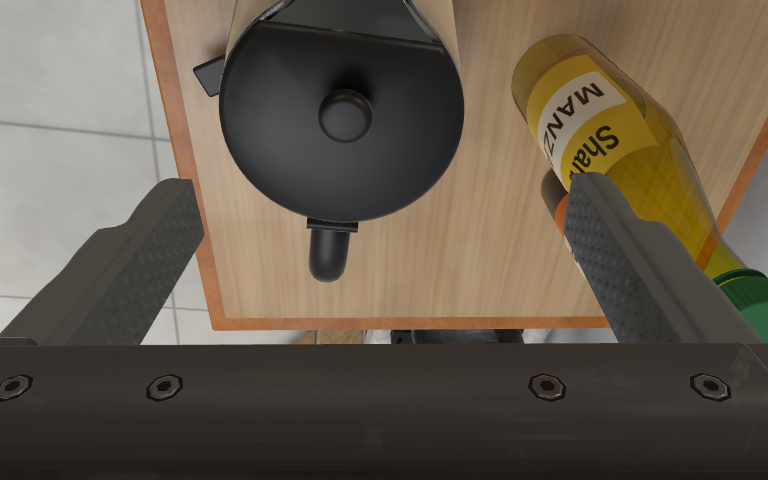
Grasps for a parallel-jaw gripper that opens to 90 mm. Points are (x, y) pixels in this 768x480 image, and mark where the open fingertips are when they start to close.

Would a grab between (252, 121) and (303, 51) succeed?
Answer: No

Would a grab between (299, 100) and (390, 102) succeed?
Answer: Yes

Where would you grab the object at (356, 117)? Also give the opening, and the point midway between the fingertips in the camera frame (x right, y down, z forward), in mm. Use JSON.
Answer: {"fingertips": [[293, 105], [395, 107]], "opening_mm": 46, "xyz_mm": [-18, -61, 245]}

